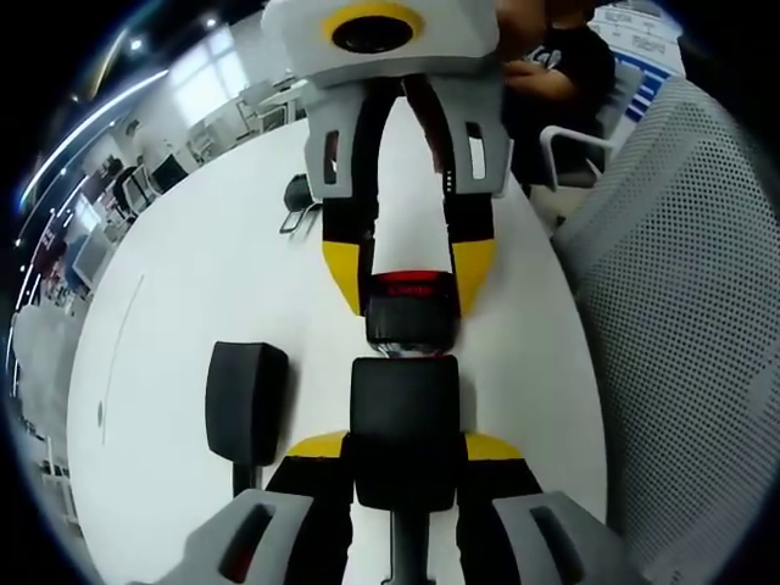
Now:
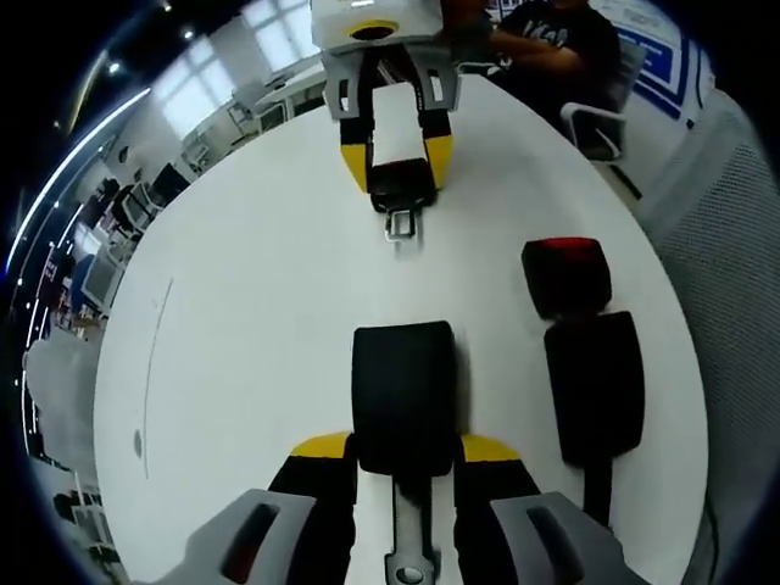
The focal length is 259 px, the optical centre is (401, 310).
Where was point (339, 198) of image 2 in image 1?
[264, 218]
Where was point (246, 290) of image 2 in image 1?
[184, 291]
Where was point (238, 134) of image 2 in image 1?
[244, 129]
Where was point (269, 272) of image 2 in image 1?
[201, 278]
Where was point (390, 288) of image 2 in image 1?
[268, 303]
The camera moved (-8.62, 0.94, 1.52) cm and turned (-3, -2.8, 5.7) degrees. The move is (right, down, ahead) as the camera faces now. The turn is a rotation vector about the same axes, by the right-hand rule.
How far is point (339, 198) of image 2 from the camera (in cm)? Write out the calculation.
Same point in image 1: (264, 218)
Lens distortion: too large to triangulate
Estimated depth: about 22.3 cm
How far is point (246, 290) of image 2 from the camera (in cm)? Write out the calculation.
Same point in image 1: (184, 291)
Lens distortion: too large to triangulate
Estimated depth: about 20.0 cm
